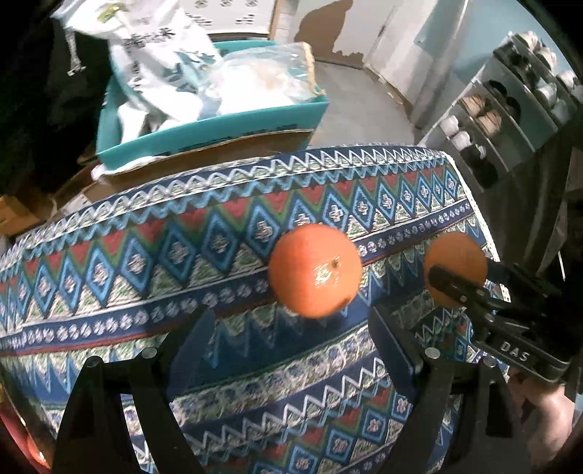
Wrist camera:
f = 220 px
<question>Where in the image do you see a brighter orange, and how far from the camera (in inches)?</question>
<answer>315,270, 5.2 inches</answer>
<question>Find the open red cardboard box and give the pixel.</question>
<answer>Not in this picture.</answer>
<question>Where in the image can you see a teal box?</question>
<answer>219,128</answer>
